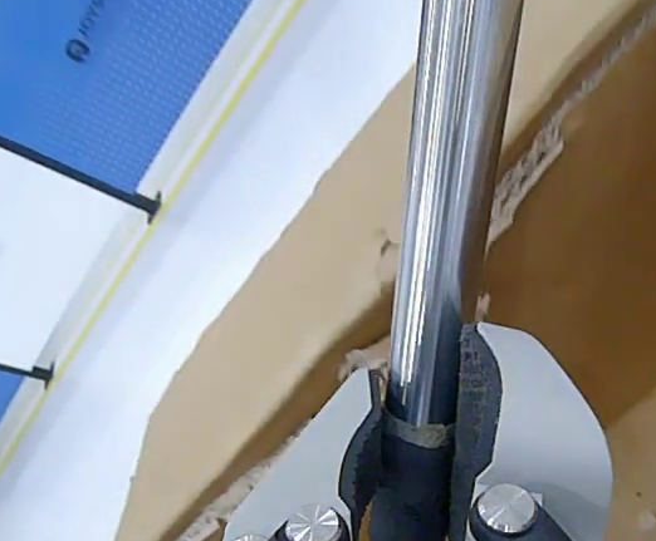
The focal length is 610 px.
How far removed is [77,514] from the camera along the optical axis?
8.859ft

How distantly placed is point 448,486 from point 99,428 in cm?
297.3

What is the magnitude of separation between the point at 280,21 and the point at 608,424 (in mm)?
2706

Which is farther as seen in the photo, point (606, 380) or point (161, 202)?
point (161, 202)

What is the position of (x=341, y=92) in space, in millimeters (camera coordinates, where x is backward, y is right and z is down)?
(-2066, 26, -572)

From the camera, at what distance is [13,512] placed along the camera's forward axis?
3445mm

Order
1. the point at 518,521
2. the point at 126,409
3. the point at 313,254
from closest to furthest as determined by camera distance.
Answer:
the point at 518,521, the point at 313,254, the point at 126,409

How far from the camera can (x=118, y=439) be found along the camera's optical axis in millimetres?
2599

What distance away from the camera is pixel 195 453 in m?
0.249

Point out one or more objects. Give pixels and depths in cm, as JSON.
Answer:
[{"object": "rod", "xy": [464, 133], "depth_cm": 10.7}]

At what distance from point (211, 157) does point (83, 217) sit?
0.859 metres

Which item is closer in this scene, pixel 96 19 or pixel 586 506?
pixel 586 506

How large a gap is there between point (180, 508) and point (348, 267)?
0.117m

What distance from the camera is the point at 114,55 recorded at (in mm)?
2780

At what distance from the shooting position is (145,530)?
0.259 meters

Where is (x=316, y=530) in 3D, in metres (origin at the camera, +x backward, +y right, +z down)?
(-0.083, -0.003, 0.037)

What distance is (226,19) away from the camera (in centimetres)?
274.9

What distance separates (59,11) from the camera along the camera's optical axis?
264.8cm
